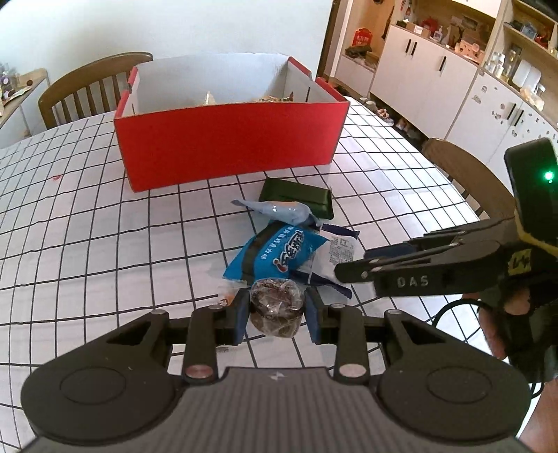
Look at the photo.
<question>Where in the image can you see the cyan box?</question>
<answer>No cyan box in view, so I can't say.</answer>
<question>Which is nearer to us in this shot, the surface at 434,98 or the surface at 417,145? Use a full sentence.</question>
<answer>The surface at 434,98 and the surface at 417,145 differ in depth, and the closer of them is the surface at 434,98.</answer>
<question>Check whether the distance from the camera to the surface at 190,99 is below 40 in.</question>
<answer>Yes</answer>
<question>The checked tablecloth at 87,244 from the surface at 334,145, distance? Use a full sentence.</question>
<answer>The straight-line distance between the checked tablecloth at 87,244 and the surface at 334,145 is 14 in.</answer>
<question>Estimate depth: the open red cardboard box at 226,143. Use a full sentence.</question>
<answer>The scene depth at the open red cardboard box at 226,143 is 11 in.</answer>
